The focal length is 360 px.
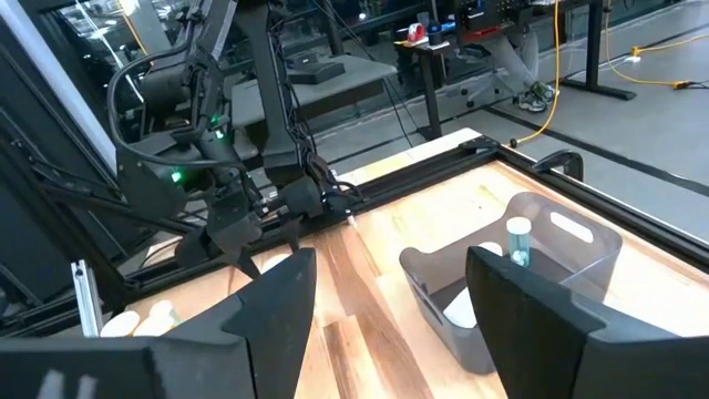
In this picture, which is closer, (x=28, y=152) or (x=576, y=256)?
(x=576, y=256)

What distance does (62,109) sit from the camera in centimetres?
261.8

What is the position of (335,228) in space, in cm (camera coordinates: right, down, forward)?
(-4.9, 5.4, 63.3)

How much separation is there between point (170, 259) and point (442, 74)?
3.37 m

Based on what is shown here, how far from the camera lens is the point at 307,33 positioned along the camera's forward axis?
3.03 meters

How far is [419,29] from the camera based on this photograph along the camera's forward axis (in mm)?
2366

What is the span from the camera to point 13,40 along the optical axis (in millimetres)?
2401

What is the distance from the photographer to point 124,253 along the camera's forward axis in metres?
2.54

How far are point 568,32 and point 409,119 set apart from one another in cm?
192.9

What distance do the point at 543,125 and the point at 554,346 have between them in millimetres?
2755

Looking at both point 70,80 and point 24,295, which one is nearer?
point 24,295

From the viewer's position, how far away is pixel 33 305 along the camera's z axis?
2183mm

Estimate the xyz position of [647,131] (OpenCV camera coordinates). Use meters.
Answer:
(1.670, -0.393, 2.090)

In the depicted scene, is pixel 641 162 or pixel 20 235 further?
pixel 20 235

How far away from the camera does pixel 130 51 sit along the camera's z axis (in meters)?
2.95

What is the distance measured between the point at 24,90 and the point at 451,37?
111.10 inches

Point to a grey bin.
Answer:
(576,266)

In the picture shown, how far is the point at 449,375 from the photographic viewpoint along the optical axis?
0.36m
